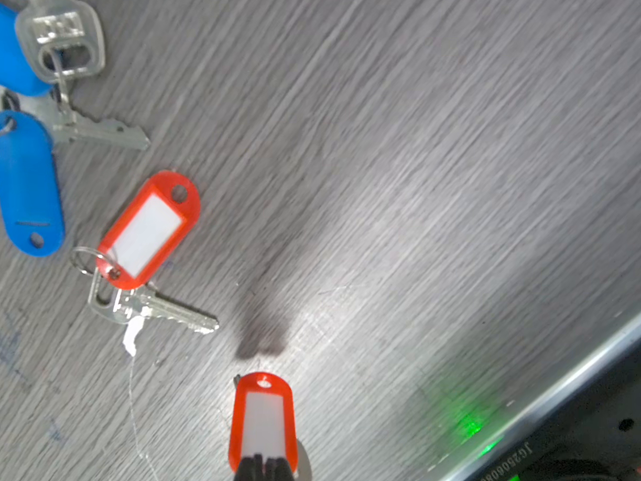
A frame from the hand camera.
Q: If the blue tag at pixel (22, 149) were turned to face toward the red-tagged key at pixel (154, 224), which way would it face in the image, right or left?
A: right
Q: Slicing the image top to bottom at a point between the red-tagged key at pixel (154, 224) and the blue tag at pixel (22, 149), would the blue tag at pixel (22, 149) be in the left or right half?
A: left
